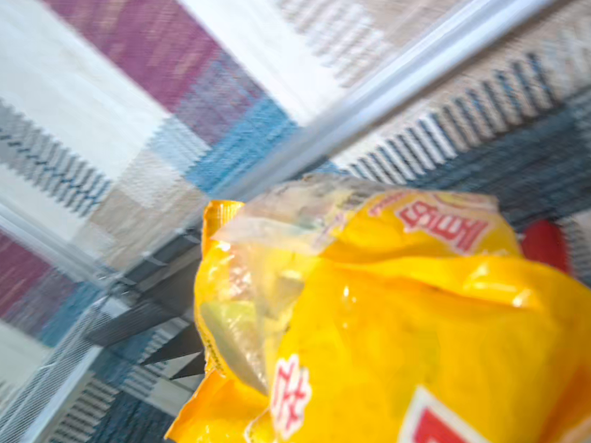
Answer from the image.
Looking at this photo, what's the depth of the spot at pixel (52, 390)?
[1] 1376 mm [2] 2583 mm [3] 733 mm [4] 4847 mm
3
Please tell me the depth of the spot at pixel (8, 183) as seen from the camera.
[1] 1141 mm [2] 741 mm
2
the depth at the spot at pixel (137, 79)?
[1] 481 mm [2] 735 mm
1
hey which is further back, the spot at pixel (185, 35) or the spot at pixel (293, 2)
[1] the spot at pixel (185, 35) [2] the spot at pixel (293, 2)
1
